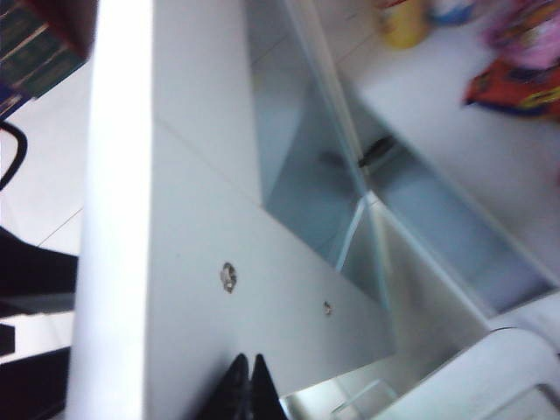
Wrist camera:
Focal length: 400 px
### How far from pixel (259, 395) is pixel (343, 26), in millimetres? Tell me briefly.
About 516 mm apart.

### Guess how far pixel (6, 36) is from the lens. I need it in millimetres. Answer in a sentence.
It's 1122 mm away.

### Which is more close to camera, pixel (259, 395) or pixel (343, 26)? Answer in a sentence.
The nearer one is pixel (259, 395).

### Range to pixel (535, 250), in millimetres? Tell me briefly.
Approximately 412 mm.

